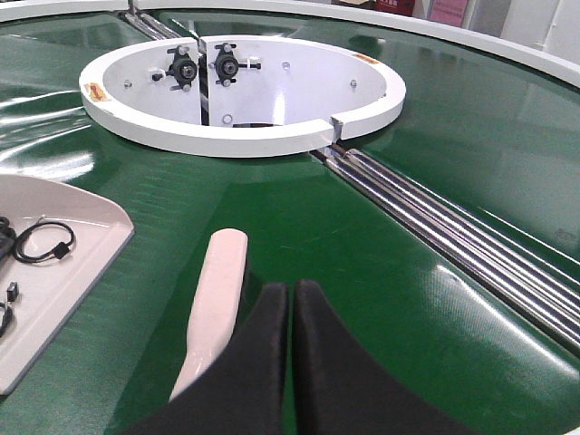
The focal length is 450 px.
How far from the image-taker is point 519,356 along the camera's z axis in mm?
410

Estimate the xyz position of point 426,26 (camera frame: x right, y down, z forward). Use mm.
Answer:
(447, -577, 1468)

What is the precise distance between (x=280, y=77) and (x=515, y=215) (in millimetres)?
734

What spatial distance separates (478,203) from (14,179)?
58.0cm

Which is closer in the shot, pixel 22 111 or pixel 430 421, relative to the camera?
pixel 430 421

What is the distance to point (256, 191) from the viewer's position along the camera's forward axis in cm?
61.1

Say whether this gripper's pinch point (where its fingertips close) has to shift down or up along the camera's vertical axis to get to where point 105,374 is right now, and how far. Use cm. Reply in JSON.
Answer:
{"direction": "down", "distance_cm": 11.0}

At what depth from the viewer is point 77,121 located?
0.751 meters

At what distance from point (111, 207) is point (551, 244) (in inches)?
20.90

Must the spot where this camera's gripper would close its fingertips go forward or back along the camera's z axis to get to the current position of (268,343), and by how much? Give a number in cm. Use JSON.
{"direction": "back", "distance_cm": 3.5}

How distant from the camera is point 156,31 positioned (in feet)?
4.198

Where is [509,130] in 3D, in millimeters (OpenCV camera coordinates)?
(418, -138, 854)

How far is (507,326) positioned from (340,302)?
163 mm

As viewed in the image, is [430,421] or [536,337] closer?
[430,421]

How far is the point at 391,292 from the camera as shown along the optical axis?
468mm

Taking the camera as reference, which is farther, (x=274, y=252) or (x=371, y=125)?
(x=371, y=125)

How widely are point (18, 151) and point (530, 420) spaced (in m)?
0.702

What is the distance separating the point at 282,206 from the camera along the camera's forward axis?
1.927 feet

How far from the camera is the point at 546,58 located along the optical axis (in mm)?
1195

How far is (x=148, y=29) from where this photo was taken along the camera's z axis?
4.210 feet

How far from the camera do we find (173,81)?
41.92 inches

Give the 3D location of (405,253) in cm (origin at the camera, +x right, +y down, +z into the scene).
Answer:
(13.6, 5.8, 52.3)

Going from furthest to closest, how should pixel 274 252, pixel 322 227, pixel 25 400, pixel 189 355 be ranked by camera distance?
1. pixel 322 227
2. pixel 274 252
3. pixel 25 400
4. pixel 189 355

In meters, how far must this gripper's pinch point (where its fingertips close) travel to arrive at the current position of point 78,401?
0.306

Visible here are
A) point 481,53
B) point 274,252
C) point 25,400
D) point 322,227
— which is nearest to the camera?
point 25,400

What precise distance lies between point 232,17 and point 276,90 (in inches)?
19.05

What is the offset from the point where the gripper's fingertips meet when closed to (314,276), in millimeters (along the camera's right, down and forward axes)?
(27, 49, 360)
